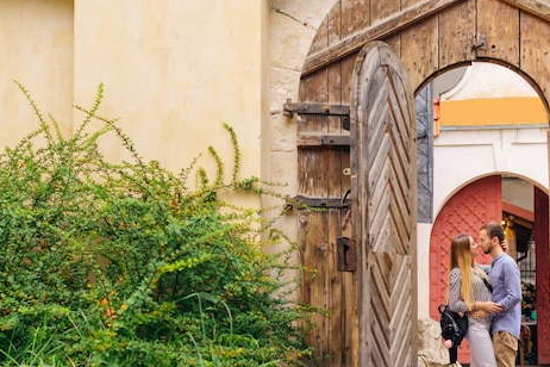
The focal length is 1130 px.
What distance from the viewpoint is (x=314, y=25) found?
25.6 ft

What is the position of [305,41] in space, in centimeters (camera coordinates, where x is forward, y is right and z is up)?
(778, 21, 98)

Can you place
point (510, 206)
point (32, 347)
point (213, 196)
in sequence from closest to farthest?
point (32, 347), point (213, 196), point (510, 206)

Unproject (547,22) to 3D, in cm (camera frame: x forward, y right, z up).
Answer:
(759, 184, 109)

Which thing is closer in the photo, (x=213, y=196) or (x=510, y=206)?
(x=213, y=196)

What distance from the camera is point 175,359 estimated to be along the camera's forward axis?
6.08 metres

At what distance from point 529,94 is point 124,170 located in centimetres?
1101

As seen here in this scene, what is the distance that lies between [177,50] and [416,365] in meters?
2.60

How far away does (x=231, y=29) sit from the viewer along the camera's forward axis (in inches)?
294

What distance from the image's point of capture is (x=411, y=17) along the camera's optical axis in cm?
766

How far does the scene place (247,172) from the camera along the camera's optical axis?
7.31m

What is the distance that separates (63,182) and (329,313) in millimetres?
1873

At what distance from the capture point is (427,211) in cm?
1708

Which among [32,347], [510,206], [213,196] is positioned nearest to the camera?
[32,347]

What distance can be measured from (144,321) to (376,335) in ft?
4.59

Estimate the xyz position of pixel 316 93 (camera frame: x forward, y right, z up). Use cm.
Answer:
(774, 28, 62)

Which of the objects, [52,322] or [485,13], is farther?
[485,13]

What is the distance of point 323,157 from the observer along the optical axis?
765cm

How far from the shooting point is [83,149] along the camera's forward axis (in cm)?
701

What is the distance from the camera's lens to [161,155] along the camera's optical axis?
7440 mm

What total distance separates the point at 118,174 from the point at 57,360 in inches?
68.5

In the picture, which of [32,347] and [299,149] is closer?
[32,347]

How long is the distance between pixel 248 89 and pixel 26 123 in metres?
1.62
